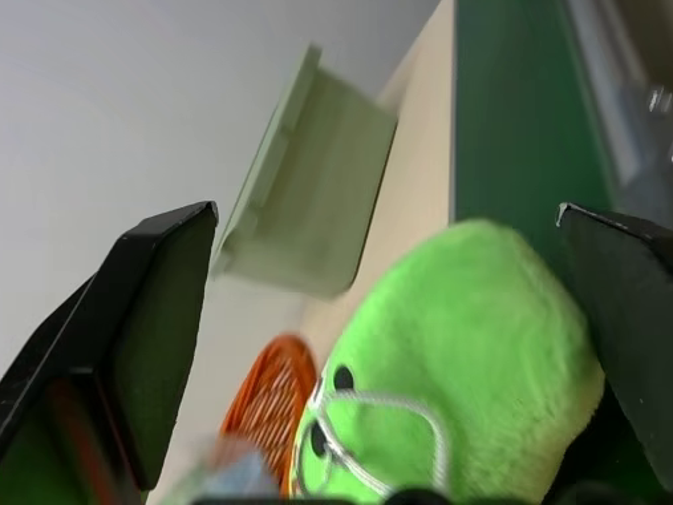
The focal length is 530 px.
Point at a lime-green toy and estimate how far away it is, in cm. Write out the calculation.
Location: (458, 386)
Edges: (347, 327), (561, 455)
Span in the image = sqrt((561 - 347)^2 + (455 - 327)^2) = 249 px
Actual span ≈ 5.1 cm
Distance from the camera = focal length * actual span / span in the image = 530 * 5.1 / 249 = 10.9 cm
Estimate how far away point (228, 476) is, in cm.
36.0
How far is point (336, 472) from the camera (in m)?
0.108
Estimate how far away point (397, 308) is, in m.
0.118
